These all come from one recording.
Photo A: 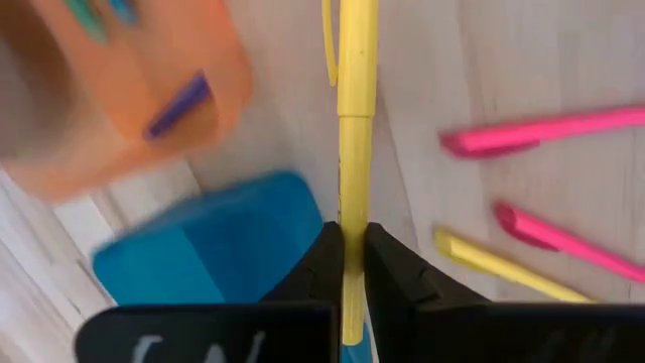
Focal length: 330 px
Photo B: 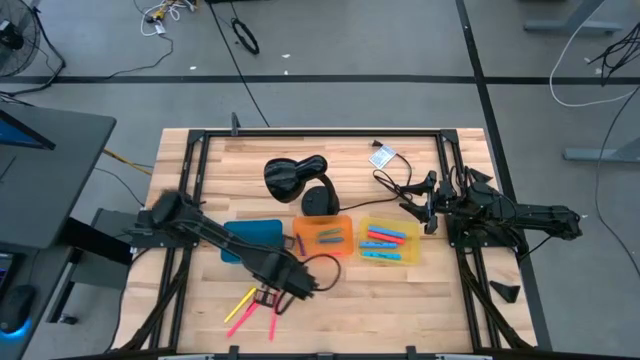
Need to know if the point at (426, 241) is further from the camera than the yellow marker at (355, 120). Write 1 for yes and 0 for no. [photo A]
1

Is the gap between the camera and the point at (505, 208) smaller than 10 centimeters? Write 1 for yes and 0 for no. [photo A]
0

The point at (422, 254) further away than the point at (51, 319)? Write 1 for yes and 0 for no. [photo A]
0

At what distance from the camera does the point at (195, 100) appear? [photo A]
20.0 centimeters

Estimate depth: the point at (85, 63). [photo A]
20.3 centimeters

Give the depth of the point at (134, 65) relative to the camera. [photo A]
19.9 centimeters

